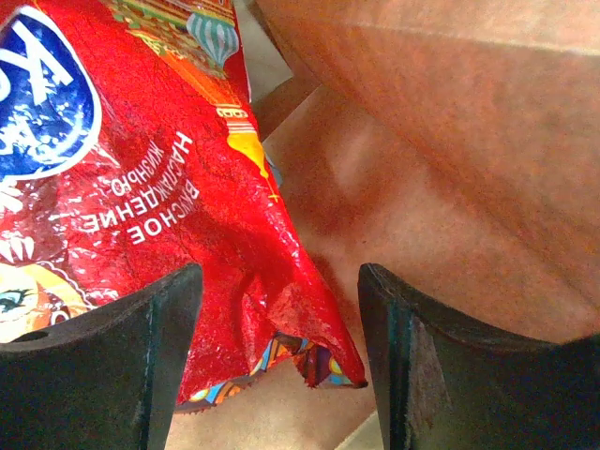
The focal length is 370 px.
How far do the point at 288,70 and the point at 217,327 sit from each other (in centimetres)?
19.8

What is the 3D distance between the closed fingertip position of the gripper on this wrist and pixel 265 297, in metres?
0.013

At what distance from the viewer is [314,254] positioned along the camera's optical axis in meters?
0.186

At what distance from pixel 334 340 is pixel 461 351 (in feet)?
0.228

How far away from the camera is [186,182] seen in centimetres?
13.5

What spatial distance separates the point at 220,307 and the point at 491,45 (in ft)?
0.427

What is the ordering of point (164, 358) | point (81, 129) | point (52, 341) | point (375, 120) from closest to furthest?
point (52, 341)
point (164, 358)
point (81, 129)
point (375, 120)

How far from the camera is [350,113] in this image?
0.192 m

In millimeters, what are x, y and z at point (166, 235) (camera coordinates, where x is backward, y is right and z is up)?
(-151, -55, -3)

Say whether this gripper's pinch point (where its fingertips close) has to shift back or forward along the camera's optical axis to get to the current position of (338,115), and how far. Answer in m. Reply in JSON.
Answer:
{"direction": "forward", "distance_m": 0.049}

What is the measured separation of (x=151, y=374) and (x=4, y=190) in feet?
0.312

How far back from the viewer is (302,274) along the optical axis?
0.416 ft

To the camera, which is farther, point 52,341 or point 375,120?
point 375,120

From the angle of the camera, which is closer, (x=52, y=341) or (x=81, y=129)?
(x=52, y=341)

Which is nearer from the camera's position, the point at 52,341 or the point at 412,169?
the point at 52,341

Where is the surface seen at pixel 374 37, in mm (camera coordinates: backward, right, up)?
(-98, 20, 51)

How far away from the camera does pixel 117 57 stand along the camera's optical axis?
13.1cm

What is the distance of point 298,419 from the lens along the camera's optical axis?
160 millimetres

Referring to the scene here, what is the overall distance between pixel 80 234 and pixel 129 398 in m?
0.089

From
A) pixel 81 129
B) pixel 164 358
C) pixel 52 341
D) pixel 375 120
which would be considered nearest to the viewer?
pixel 52 341

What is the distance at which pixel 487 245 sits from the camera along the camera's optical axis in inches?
4.88

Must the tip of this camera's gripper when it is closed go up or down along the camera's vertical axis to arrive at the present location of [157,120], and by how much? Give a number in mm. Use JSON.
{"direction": "up", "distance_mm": 55}

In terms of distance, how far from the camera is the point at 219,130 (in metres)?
0.129

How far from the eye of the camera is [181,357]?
0.120 m

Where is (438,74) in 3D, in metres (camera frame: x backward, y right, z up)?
(-0.083, 0.031, 0.035)

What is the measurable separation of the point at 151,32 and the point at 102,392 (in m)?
0.135

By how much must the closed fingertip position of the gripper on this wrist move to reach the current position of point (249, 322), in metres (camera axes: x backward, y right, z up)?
(-0.004, -0.013, -0.022)
